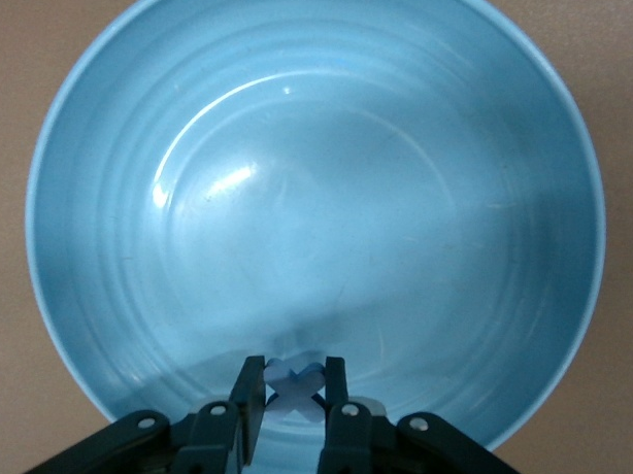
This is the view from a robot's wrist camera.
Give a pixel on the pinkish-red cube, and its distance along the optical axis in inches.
I can't tell, because I don't see any pinkish-red cube.

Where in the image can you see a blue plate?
(x=109, y=199)

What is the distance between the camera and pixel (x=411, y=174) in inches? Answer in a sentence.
The camera is 6.0 in from pixel (x=411, y=174).

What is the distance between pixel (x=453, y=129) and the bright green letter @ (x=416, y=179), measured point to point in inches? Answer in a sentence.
This photo doesn't show any bright green letter.

